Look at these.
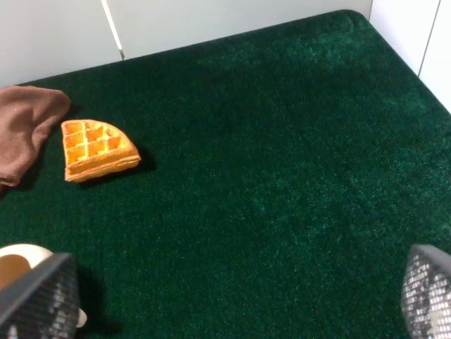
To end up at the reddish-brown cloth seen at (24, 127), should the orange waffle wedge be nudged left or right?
left

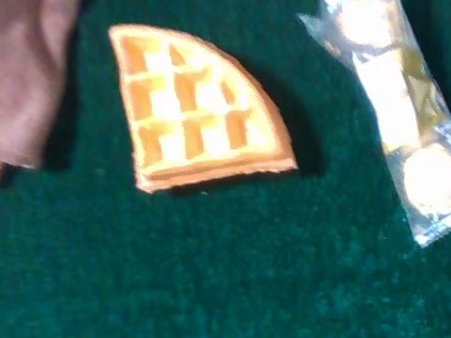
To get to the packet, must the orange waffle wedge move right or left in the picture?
right

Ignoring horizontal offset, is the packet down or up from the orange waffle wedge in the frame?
down

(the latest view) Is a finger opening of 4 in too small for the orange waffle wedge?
No.

